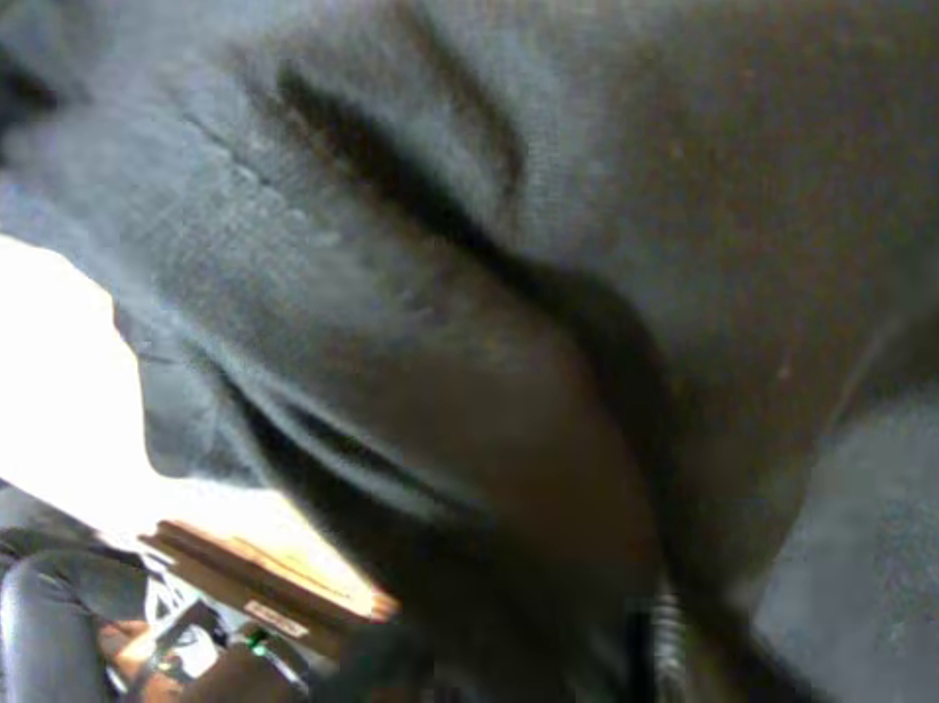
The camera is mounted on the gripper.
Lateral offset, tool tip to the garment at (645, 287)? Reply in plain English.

Close to 2.0 cm right.

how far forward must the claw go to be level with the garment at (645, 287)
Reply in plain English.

6.0 cm from the fingertips.

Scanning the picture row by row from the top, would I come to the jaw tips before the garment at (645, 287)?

No.

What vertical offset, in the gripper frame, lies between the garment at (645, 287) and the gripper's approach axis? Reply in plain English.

About 2.5 cm up.

